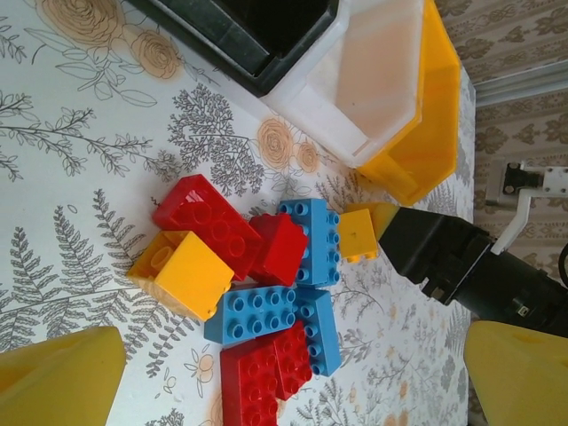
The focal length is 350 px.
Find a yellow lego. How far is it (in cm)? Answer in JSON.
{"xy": [178, 270], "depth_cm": 17.1}
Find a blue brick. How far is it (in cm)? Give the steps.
Pixel: (249, 314)
Edge pixels: (247, 289), (252, 338)
Size in pixels = √((252 - 247)² + (338 - 289)²) = 49 px
Physical size ≈ 3.2 cm
Distance from the camera = focal length · physical size / size in pixels = 350 · 3.2 / 49 = 22.9 cm
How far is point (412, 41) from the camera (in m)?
0.301
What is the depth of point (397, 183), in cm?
35.6
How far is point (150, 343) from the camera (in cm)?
19.1
